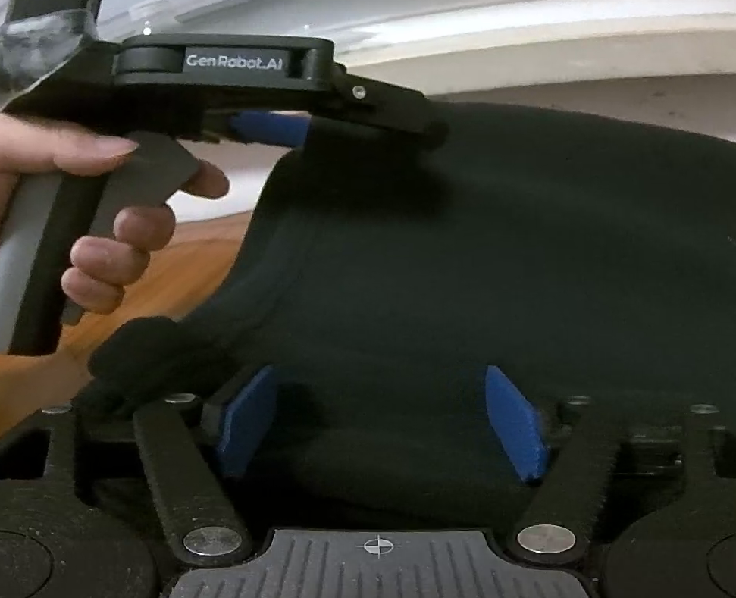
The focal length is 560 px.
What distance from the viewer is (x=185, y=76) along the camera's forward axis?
178mm

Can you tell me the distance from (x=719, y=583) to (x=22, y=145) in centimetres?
23.9

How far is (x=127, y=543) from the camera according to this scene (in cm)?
5.6

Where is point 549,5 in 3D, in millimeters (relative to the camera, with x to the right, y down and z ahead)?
(138, -219, 374)

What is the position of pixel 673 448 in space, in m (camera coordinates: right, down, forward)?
(0.050, 0.025, 0.082)

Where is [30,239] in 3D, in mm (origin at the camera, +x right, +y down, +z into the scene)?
(-140, -22, 206)

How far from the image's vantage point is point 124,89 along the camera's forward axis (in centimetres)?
18.2

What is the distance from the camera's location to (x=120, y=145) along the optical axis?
0.20 m

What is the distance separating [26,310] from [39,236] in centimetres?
3.1

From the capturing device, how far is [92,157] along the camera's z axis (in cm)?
19.3

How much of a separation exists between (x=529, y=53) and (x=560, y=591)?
13.34 inches

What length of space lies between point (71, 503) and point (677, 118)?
1.306 feet

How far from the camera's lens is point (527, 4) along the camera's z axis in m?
0.38

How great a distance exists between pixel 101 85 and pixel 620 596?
20.9cm

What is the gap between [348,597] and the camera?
52mm

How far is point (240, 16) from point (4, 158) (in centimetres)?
35.1

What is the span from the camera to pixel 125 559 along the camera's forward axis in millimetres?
53

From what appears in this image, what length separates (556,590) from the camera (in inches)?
1.98
